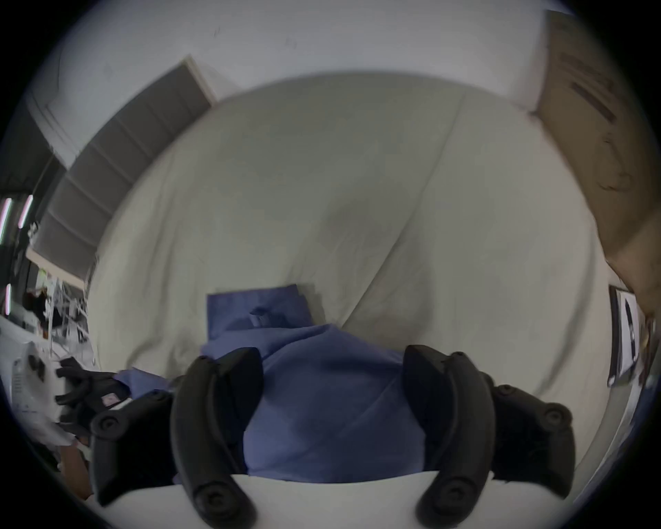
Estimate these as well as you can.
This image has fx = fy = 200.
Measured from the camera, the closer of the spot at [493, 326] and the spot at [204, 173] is the spot at [493, 326].
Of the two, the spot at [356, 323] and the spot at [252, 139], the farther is the spot at [252, 139].
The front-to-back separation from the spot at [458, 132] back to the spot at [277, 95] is 185 millimetres.
